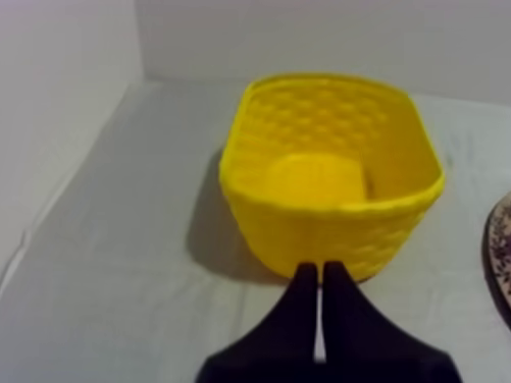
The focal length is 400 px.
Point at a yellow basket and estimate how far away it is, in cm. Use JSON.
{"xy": [333, 172], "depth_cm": 50.4}
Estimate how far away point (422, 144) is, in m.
0.382
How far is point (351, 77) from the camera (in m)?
0.464
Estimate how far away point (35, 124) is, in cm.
39.0
